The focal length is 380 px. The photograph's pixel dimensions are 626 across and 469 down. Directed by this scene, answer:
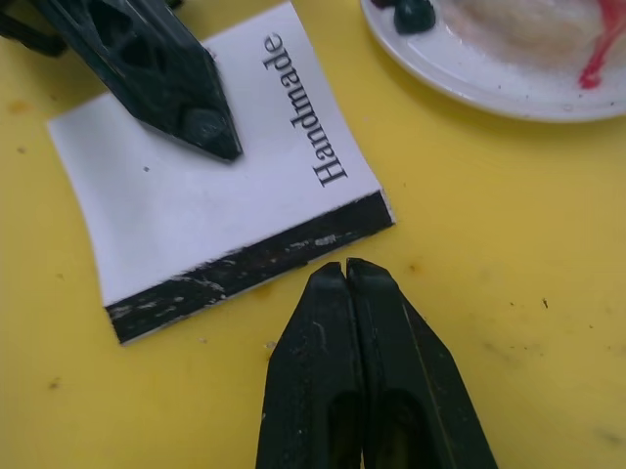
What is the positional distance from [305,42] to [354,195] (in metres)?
0.06

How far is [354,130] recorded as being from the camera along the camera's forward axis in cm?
12.5

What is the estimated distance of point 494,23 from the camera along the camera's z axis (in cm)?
11.5

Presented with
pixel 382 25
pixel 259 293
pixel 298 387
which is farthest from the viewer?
pixel 382 25

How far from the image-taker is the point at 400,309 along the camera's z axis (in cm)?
7.4

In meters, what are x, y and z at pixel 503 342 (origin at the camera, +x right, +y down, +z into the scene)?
(0.051, 0.029, 0.102)

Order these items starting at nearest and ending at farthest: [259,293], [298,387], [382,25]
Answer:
[298,387] < [259,293] < [382,25]

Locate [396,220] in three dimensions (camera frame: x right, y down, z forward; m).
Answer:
(0.024, -0.005, 0.114)

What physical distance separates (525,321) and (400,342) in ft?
0.19

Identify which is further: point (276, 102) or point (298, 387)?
point (276, 102)

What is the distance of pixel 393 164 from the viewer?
0.12 metres

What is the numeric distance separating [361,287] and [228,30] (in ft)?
0.35

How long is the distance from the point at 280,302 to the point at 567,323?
0.08 metres

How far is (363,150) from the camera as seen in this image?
0.12 meters

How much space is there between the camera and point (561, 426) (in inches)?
3.72

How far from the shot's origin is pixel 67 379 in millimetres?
102

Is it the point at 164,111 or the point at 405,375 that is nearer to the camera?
the point at 405,375

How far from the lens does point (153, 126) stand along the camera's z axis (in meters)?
0.12

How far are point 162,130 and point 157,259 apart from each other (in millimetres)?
40

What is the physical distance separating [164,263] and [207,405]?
4.1cm

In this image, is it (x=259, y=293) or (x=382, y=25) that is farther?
(x=382, y=25)

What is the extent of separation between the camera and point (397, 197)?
0.383ft

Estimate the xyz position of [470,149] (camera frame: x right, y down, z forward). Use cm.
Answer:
(5.1, -2.8, 12.4)
